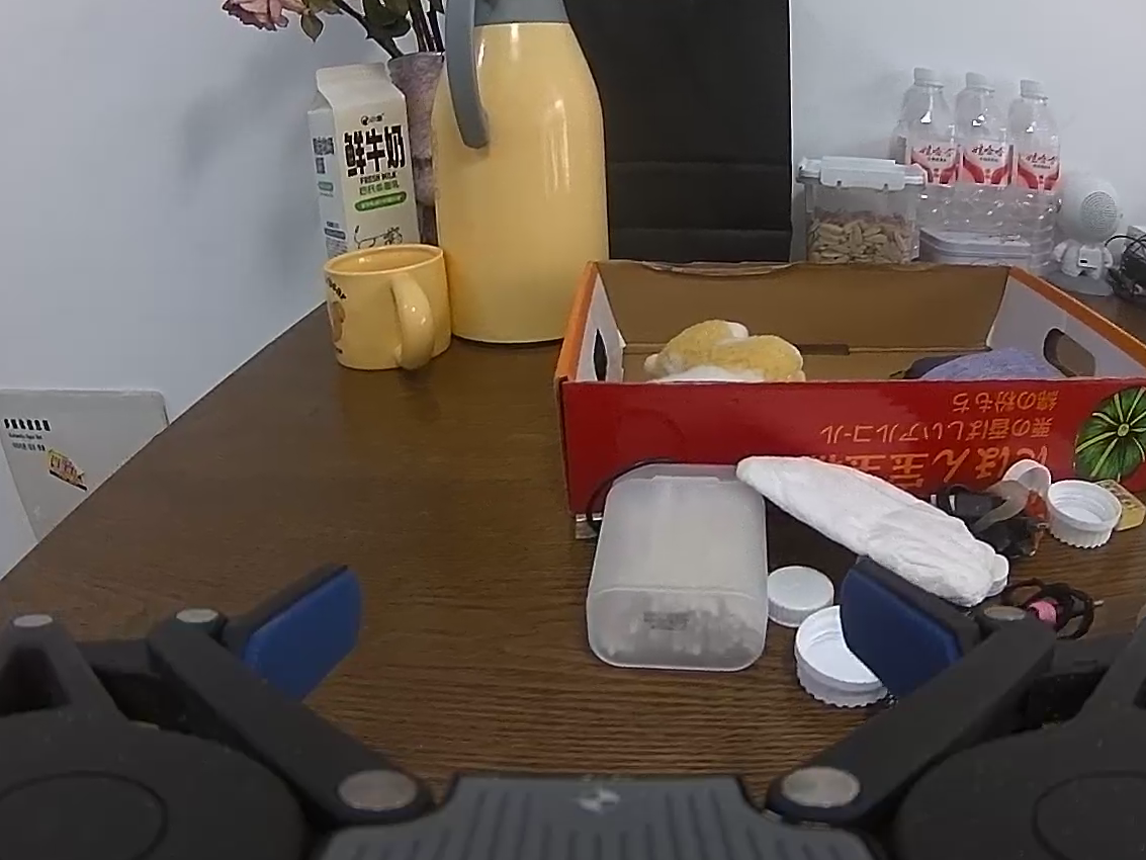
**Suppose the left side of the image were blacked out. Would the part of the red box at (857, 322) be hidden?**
No

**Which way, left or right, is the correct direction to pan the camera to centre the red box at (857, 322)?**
Right

